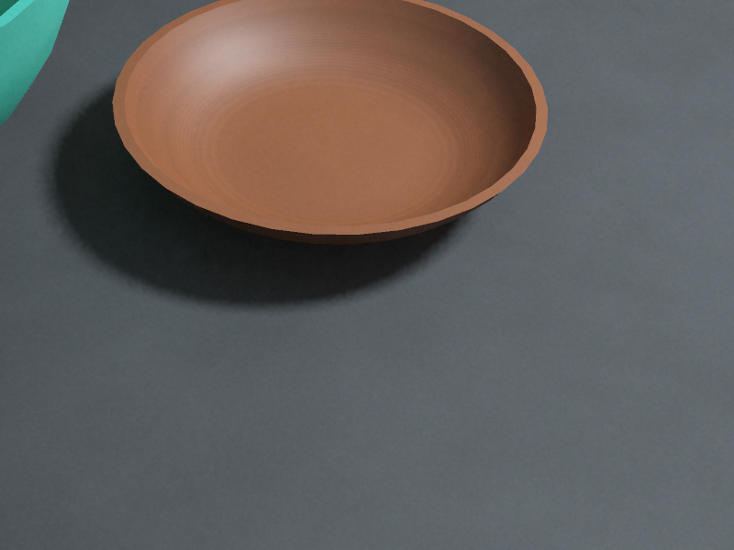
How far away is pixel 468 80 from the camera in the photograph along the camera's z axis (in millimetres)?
355

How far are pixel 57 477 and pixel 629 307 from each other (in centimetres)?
14.1

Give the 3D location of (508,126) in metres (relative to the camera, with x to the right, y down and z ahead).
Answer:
(0.038, -0.040, 0.336)

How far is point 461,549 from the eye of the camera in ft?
0.824

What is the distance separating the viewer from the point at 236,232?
0.320 m

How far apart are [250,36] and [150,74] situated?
0.126ft

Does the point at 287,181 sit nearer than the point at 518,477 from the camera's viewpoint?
No

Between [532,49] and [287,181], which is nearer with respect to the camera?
[287,181]

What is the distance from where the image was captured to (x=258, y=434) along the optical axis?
0.271 metres

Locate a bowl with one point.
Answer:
[330, 115]

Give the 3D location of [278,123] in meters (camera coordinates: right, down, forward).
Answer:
(-0.025, -0.043, 0.349)

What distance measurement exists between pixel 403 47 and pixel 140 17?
8.8cm

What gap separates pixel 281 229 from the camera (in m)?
0.288

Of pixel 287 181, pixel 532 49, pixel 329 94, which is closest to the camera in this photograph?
pixel 287 181

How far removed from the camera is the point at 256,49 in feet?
1.195

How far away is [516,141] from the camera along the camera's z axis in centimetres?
32.8

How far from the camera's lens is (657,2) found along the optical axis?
1.368ft

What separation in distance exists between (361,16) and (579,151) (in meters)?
0.077
